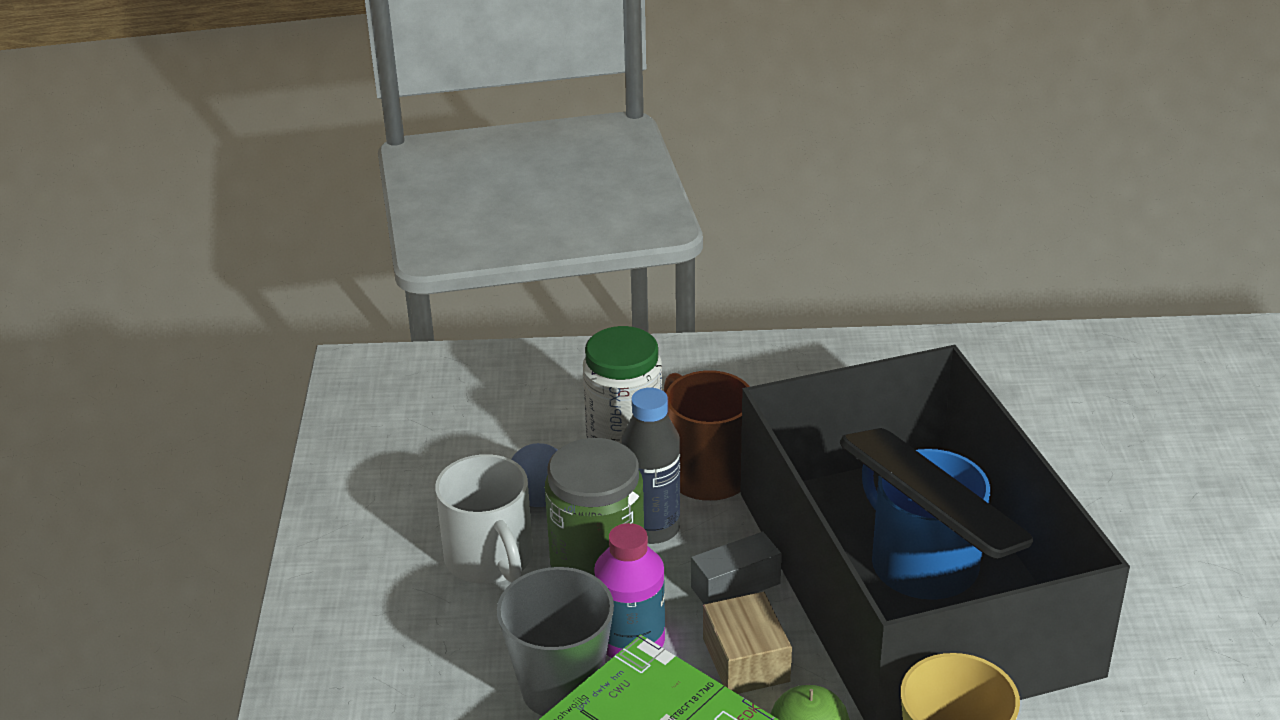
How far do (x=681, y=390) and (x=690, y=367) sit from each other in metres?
0.156

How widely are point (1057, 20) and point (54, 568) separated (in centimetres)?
260.6

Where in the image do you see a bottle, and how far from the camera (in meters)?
(656,462), 1.433 meters

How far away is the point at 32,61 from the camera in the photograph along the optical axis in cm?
395.3

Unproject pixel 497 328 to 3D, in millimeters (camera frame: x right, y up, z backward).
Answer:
(-254, 56, -3048)

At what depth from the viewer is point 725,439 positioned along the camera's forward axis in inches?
58.76

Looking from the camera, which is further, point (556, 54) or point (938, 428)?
point (556, 54)

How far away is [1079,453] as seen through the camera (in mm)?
1574

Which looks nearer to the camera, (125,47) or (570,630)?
(570,630)

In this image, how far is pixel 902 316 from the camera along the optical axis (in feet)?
10.011

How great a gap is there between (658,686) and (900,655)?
181 millimetres

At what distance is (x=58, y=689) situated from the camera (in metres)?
2.369

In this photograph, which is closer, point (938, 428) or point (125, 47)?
point (938, 428)

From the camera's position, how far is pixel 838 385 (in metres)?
1.493

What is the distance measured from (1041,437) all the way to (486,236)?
41.62 inches

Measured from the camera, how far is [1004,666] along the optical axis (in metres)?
1.303

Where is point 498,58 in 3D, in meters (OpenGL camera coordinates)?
(-0.217, 0.462, -2.614)

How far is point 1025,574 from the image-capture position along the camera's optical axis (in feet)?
4.732
